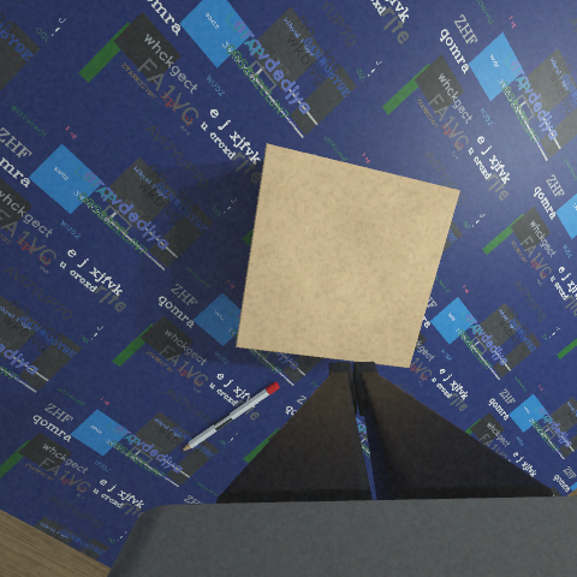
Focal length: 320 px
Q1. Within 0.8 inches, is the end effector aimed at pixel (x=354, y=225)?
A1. no

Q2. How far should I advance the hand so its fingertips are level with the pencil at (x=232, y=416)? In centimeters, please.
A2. Estimated 15.8 centimeters.

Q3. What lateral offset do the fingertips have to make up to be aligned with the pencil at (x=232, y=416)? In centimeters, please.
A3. 10.2 centimeters to the left to line up with the pencil at (x=232, y=416).

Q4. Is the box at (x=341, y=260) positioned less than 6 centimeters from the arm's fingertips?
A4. no

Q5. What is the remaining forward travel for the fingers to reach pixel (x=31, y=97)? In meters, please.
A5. Something like 0.170 meters.

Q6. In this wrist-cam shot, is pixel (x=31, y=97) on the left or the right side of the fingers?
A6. I'm going with left.

